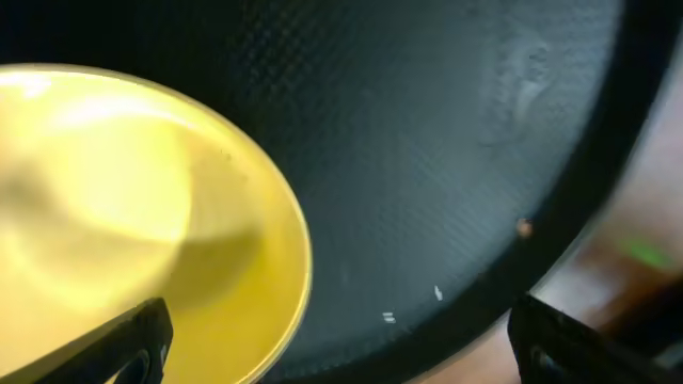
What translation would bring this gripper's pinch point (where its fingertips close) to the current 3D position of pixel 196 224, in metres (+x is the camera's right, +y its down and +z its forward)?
(-0.060, -0.021, 0.049)

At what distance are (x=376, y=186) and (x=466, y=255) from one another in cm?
7.3

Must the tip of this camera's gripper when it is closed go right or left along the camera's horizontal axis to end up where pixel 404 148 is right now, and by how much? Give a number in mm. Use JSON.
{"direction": "right", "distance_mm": 30}

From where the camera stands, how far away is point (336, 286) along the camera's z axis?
0.598 ft

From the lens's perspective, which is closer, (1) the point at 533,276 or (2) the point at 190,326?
(2) the point at 190,326

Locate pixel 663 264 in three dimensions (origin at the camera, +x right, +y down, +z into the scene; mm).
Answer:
(229, 51, 245)

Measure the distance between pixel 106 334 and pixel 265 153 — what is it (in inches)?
3.61

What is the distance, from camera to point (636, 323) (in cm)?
26.4

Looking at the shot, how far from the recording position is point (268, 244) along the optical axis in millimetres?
148

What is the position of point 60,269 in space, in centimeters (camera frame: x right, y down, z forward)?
(-11.4, 3.1, 13.8)

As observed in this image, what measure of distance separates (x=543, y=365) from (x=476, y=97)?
119 mm

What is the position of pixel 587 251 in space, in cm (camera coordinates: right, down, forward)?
(15.8, 3.7, 22.1)

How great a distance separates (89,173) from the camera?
0.419ft

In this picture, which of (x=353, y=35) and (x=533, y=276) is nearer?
(x=353, y=35)

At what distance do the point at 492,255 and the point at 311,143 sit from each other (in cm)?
12.6

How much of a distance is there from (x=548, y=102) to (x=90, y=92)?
197mm

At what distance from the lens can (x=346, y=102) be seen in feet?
0.491

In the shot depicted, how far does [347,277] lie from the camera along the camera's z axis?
7.16 inches

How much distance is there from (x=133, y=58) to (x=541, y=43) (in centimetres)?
17.4

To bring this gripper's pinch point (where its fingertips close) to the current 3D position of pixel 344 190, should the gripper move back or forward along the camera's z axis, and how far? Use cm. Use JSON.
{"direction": "forward", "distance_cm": 6.9}

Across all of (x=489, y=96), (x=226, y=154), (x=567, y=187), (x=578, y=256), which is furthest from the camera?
(x=578, y=256)

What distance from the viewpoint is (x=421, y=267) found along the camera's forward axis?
0.628 feet

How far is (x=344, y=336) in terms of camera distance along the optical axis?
0.196 m

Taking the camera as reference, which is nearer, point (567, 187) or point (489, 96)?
point (489, 96)

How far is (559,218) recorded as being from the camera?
0.195 meters

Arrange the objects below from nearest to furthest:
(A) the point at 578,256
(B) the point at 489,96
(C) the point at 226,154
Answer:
(C) the point at 226,154 → (B) the point at 489,96 → (A) the point at 578,256

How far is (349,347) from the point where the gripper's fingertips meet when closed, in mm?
118
